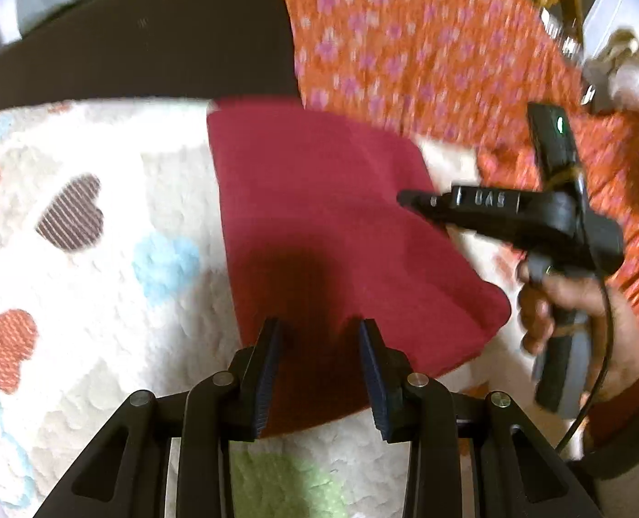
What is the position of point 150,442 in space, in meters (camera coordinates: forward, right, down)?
(0.050, -0.043, 0.046)

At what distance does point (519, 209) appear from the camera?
0.418ft

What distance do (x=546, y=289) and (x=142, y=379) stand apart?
25.2 cm

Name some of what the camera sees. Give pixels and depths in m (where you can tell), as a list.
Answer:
- orange flowered fabric (415, 44): 0.314 m
- cream blanket (95, 282): 0.147 m
- dark red cloth (332, 236)

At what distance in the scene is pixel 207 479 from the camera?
40 mm

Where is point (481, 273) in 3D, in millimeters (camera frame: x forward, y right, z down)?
(319, 208, 18)

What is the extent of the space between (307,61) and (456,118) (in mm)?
308

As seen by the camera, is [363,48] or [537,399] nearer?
[537,399]

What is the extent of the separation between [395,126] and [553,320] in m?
0.423

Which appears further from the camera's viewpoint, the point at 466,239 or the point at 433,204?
the point at 466,239

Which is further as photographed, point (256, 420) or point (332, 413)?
point (332, 413)

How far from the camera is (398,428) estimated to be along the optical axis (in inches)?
2.44

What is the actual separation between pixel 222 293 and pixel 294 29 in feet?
1.112

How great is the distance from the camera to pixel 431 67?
13.89 inches

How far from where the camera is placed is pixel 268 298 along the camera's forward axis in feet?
0.440

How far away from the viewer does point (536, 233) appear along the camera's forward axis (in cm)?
12.9

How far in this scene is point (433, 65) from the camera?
34.6 cm

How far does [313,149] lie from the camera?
7.43 inches
